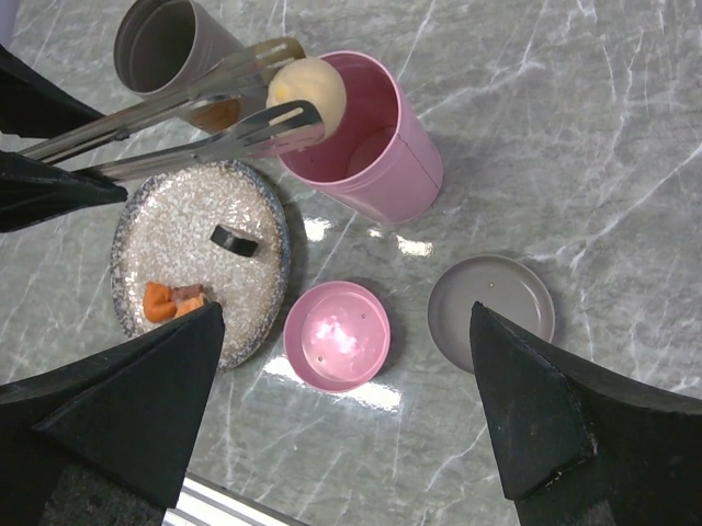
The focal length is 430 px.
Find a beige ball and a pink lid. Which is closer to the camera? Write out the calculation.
Beige ball: at (308, 79), depth: about 26.4 cm
Pink lid: at (337, 326), depth: about 45.8 cm
Comparison: 26.4 < 45.8
Answer: beige ball
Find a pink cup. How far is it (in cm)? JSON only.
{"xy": [381, 167], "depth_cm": 30.9}
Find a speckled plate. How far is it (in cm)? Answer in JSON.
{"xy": [161, 243], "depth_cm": 55.7}
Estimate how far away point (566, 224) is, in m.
0.40
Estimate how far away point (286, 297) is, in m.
0.49
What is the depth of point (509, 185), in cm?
41.7
